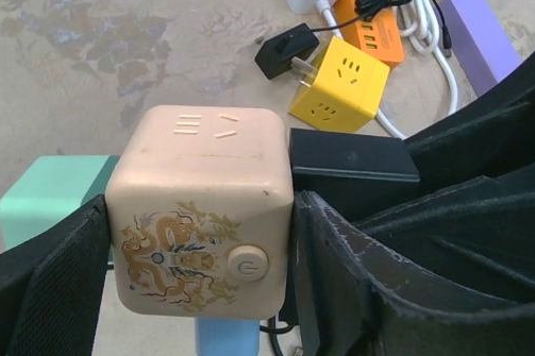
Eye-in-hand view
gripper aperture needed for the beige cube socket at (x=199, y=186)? 5.4 cm.
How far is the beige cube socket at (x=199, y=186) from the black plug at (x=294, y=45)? 29.8 cm.
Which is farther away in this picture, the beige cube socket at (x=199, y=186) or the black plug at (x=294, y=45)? The black plug.
